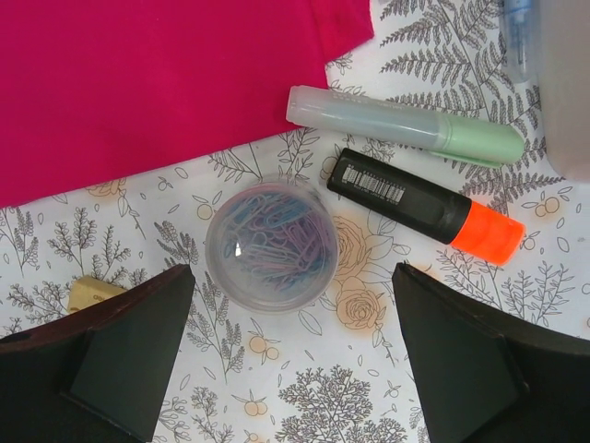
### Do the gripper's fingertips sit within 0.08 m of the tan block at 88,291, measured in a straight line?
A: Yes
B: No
B

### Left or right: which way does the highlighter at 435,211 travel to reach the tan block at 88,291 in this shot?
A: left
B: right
A

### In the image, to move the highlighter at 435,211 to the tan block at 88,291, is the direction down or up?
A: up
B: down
B

